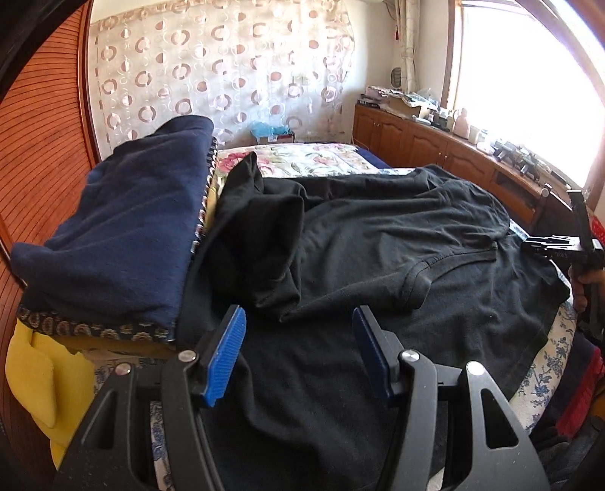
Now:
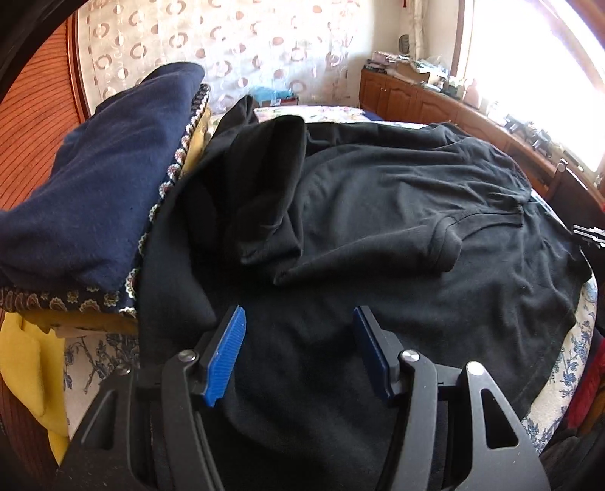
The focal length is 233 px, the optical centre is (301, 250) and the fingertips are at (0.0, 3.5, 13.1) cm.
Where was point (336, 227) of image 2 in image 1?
[327, 276]
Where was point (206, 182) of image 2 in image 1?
[225, 241]
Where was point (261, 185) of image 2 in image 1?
[270, 249]
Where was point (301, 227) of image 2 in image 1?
[299, 278]
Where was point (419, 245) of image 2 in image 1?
[391, 290]
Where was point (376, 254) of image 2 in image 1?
[357, 299]
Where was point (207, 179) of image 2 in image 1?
[225, 238]
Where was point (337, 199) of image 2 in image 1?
[329, 251]
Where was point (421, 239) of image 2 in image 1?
[394, 285]
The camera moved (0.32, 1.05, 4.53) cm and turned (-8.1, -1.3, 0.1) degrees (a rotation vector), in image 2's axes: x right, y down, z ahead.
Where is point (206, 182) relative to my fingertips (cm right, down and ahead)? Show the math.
Match in image 1: (225, 241)
Lens distortion: too large to triangulate
Depth ~ 13.8 cm
Right of the camera ~ -6.2 cm
Down from the camera ~ -4.5 cm
Offset = (right, down, depth) - fingertips = (-6.2, -4.5, 13.8) - (0.0, 3.5, 13.1) = (-6.2, -8.0, 0.7) cm
Between the fingers? no
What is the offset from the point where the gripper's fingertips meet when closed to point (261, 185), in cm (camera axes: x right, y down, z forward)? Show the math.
Match in image 1: (270, 249)
Lens distortion: small
Without the rotation = (270, 249) rotated by (8.1, 1.3, -0.1) degrees = (275, 216)
Shift in y = 216 - 185 = 31 px
Pixels from centre = 216 - 250 = -34 px
Depth = (focal length * move down - pixels from centre * move ahead) / shift = (233 * 1.05 - (-34) * 4.53) / 31 = (244.65 - (-154.02)) / 31 = 398.67 / 31 = 12.9 cm
Right of the camera ~ -2.3 cm
Down from the camera ~ -3.8 cm
Offset = (right, down, depth) - fingertips = (-2.3, -3.8, 12.9) - (0.0, 3.5, 13.1) = (-2.3, -7.3, -0.2) cm
Between the fingers? no
